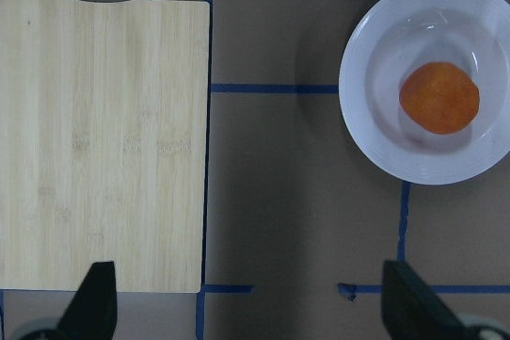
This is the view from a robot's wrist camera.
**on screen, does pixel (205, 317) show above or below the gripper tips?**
below

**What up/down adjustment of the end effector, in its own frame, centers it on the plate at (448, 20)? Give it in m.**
up: 0.126 m

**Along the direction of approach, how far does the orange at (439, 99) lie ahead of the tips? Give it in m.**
0.292 m

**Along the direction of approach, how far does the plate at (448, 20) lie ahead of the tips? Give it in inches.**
13.5 in

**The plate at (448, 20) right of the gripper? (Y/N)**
Y

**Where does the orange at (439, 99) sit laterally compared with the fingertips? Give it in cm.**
right: 21.8 cm

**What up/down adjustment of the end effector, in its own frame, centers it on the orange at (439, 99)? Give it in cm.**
up: 4.2 cm

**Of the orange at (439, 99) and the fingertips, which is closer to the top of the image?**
the orange at (439, 99)

